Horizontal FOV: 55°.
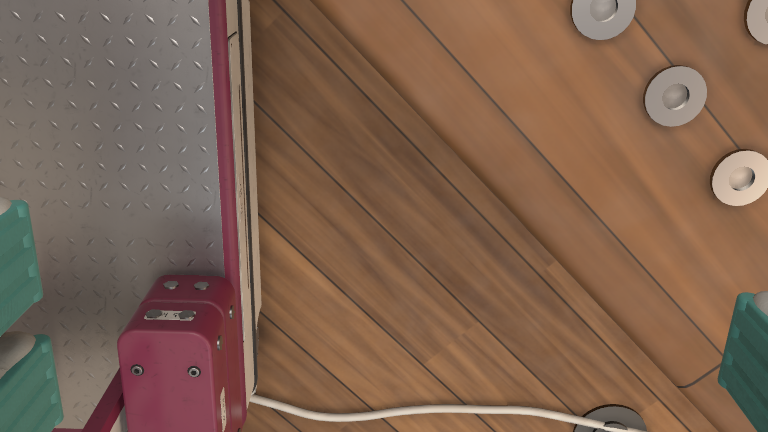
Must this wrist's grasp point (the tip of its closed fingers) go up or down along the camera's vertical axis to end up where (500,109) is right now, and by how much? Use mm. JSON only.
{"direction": "up", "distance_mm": 83}

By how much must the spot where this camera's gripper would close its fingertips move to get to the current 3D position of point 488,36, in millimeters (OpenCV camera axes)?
(60, -123, 293)

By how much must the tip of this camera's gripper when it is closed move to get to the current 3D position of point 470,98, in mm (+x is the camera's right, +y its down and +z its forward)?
(51, -89, 307)

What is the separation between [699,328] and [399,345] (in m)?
0.915

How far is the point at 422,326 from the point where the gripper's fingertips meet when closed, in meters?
1.246

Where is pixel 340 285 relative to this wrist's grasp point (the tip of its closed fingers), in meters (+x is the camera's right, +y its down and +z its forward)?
(-0.079, 0.106, 1.199)

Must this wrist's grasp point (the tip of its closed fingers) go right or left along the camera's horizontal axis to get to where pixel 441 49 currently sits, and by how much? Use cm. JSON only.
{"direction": "right", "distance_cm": 3.3}

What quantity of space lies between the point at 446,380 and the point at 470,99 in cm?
104.3

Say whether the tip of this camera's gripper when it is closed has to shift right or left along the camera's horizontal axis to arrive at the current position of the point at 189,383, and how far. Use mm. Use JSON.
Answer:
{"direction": "left", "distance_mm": 248}

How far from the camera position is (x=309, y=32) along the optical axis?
116.0cm

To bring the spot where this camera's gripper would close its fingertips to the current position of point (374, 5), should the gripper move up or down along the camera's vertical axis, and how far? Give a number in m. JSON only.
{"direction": "up", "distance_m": 0.139}

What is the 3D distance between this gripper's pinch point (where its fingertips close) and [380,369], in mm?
1295

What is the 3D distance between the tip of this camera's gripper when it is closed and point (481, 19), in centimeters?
32.3

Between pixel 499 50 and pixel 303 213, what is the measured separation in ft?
2.886

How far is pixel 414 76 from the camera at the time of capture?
1.422ft

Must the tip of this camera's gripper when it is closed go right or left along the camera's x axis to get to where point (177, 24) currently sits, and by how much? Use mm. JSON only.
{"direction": "left", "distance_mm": 259}

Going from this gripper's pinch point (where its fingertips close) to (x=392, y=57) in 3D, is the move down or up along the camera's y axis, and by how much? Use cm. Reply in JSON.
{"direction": "up", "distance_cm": 11.2}

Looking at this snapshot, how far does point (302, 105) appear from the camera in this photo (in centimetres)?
120.5

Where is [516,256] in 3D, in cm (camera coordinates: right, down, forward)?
(23.5, 7.2, 130.6)

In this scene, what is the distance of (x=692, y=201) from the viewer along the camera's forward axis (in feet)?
1.516
